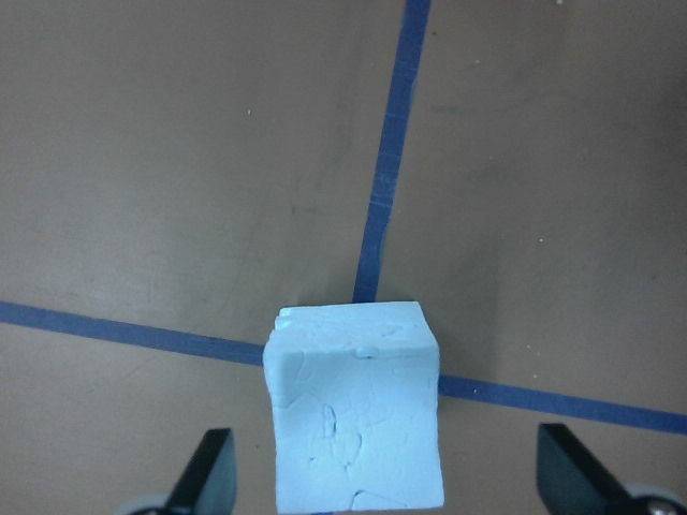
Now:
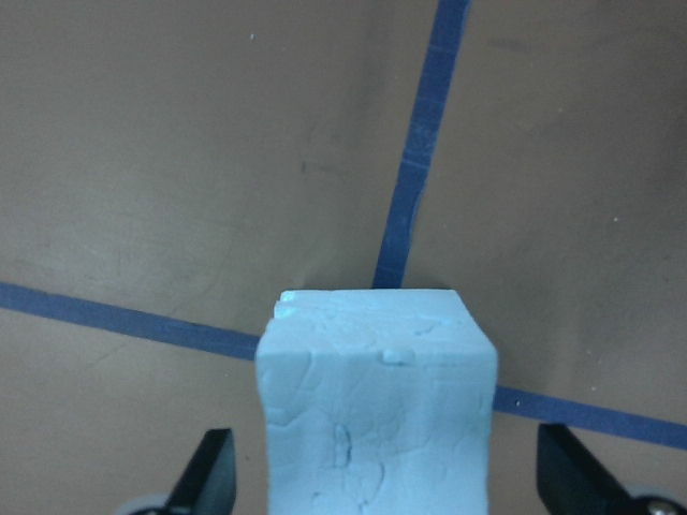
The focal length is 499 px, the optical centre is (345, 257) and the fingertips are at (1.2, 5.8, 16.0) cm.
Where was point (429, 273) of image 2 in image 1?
[397, 288]
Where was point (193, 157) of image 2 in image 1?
[206, 206]
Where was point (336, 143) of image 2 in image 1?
[318, 190]
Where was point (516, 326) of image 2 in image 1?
[469, 328]
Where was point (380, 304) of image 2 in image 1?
[357, 314]
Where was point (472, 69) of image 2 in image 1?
[420, 129]
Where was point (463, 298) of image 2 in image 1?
[423, 308]
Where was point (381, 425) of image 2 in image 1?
[357, 404]
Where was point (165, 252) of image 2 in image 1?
[186, 281]
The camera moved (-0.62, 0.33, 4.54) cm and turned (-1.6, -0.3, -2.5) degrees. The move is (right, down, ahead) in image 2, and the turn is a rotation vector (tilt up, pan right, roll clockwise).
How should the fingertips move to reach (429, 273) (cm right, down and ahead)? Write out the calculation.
Match in image 1: (397, 288)
Lens distortion: small
Corrected for the turn = (397, 288) rotated by (1.6, 0.3, 2.5) degrees = (398, 276)
Disparity in x = 398 - 429 = -31 px
Pixels from centre = 398 - 345 = 53 px
Depth = (focal length * move right - pixels from centre * move ahead) / disparity = (499 * (-0.62) - 53 * 4.54) / (-31) = (-309.38 - 240.62) / (-31) = -550 / (-31) = 17.7 cm
Right of the camera = (x - centre x) * depth / focal length = (429 - 345) * 17.7 / 499 = 3.0 cm
Down from the camera = (y - centre y) * depth / focal length = (273 - 257) * 17.7 / 499 = 0.6 cm
Offset = (right, down, depth) - fingertips = (3.0, 0.6, 17.7) - (1.2, 5.8, 16.0) = (1.8, -5.2, 1.7) cm
Between the fingers? no
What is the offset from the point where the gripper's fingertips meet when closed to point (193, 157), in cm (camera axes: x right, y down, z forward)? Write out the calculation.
Match in image 1: (206, 206)
Lens distortion: small
Corrected for the turn = (206, 206) rotated by (1.6, 0.3, 2.5) degrees = (211, 186)
Disparity in y = 186 - 157 = 29 px
Pixels from centre = 186 - 257 = -71 px
Depth = (focal length * move down - pixels from centre * move ahead) / disparity = (499 * 0.33 - (-71) * 4.54) / 29 = (164.67 - (-322.34)) / 29 = 487.01 / 29 = 16.8 cm
Right of the camera = (x - centre x) * depth / focal length = (193 - 345) * 16.8 / 499 = -5.1 cm
Down from the camera = (y - centre y) * depth / focal length = (157 - 257) * 16.8 / 499 = -3.4 cm
Offset = (right, down, depth) - fingertips = (-5.1, -3.4, 16.8) - (1.2, 5.8, 16.0) = (-6.3, -9.2, 0.8) cm
Between the fingers? no
